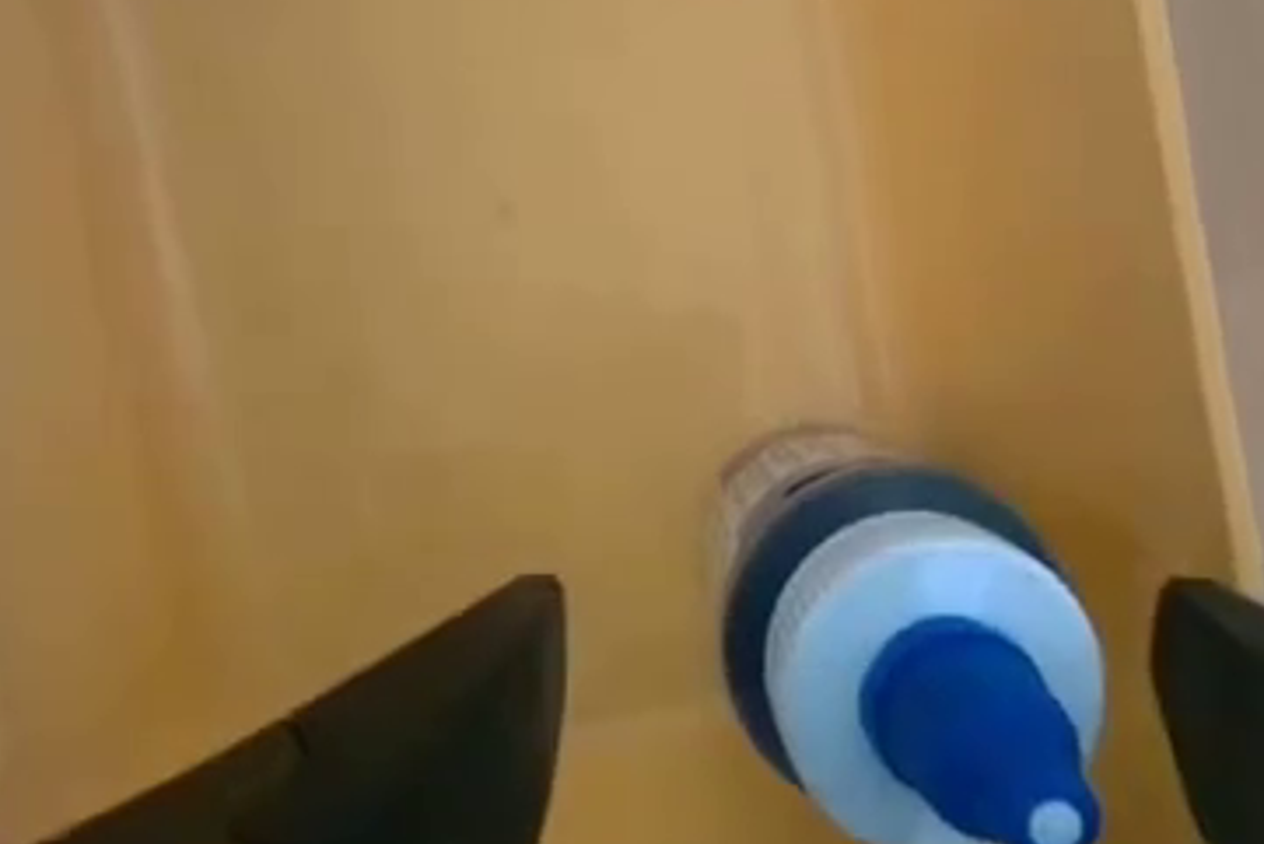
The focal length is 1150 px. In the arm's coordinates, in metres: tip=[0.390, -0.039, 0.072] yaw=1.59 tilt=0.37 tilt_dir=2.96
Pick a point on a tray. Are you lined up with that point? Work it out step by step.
Tray: pixel (47, 253)
Where the gripper would land: (854, 660)
Gap right in the image ≈ -0.100 m
Gap up in the image ≈ 0.047 m
Image right, in the arm's axes = (cos(yaw), sin(yaw)) = (cos(1.59), sin(1.59)) = (-0.019, 1.000)
Image up, in the arm's axes = (-sin(yaw), cos(yaw)) = (-1.000, -0.019)
Move = gap right × image right + gap up × image up = -0.100 × (-0.019, 1.000) + 0.047 × (-1.000, -0.019) = (-0.045, -0.101) m
New position = tip + move = (0.390, -0.039) + (-0.045, -0.101) = (0.345, -0.140) m
Length of the move = √((-0.045)² + (-0.101)²) = 0.111 m
Lined up (within 0.02 m)? 0.111 ≥ 0.02, so no
